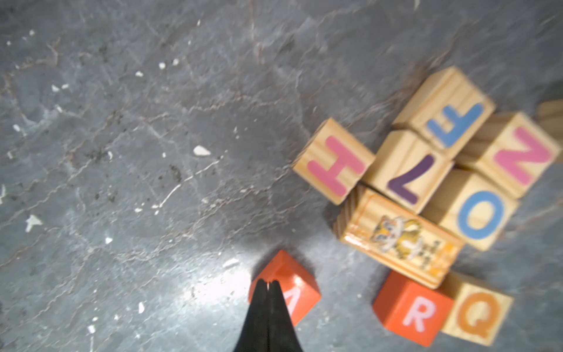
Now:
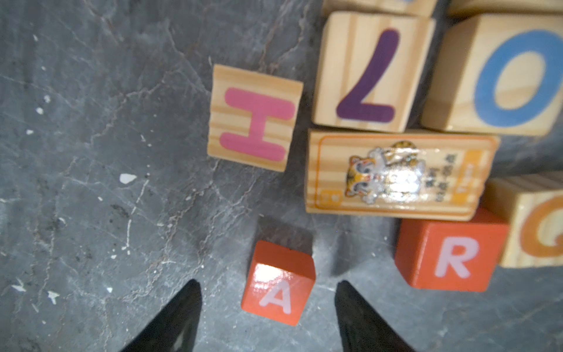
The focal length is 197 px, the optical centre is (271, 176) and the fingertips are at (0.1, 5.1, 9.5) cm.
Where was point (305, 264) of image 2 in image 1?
[313, 283]
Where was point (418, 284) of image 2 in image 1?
[390, 326]
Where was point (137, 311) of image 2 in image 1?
[122, 274]
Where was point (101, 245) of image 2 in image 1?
[133, 195]
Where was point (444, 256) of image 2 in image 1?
[412, 310]
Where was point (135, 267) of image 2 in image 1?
[153, 229]
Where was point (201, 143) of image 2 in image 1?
[277, 156]
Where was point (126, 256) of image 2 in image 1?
[151, 215]
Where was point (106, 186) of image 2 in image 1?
[177, 148]
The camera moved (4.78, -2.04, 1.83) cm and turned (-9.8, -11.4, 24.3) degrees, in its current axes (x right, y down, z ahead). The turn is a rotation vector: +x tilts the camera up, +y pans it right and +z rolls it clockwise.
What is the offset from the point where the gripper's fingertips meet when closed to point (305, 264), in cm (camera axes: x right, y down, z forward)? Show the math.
Same point in image 1: (313, 283)
Lens distortion: small
With the camera's turn undone = (313, 283) rotated by (9.8, 11.4, -24.3) degrees = (386, 216)
Disparity in x = 386 - 305 = 81 px
Pixels from centre = 386 - 271 = 115 px
Depth = (focal length · move right - pixels from centre · move ahead) / disparity = (197 · 4.78 - 115 · 1.83) / 81 = (941.66 - 210.45) / 81 = 731.21 / 81 = 9.0 cm
Right of the camera ≈ 1.6 cm
Down from the camera ≈ 3.8 cm
Offset = (right, down, depth) - fingertips = (1.6, 3.8, 9.0) - (0.1, 5.1, 9.5) = (1.5, -1.3, -0.5) cm
If I closed now, would that point be between the fingertips? maybe
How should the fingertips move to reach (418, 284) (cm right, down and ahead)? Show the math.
Same point in image 1: (390, 326)
Lens distortion: small
With the camera's turn undone = (390, 326) rotated by (9.8, 11.4, -24.3) degrees = (488, 228)
Disparity in x = 488 - 418 = 70 px
Pixels from centre = 488 - 271 = 217 px
Depth = (focal length · move right - pixels from centre · move ahead) / disparity = (197 · 4.78 - 217 · 1.83) / 70 = (941.66 - 397.11) / 70 = 544.55 / 70 = 7.8 cm
Right of the camera ≈ 5.8 cm
Down from the camera ≈ 4.0 cm
Offset = (right, down, depth) - fingertips = (5.8, 4.0, 7.8) - (0.1, 5.1, 9.5) = (5.7, -1.1, -1.7) cm
If I closed now, would that point be between the fingertips? no
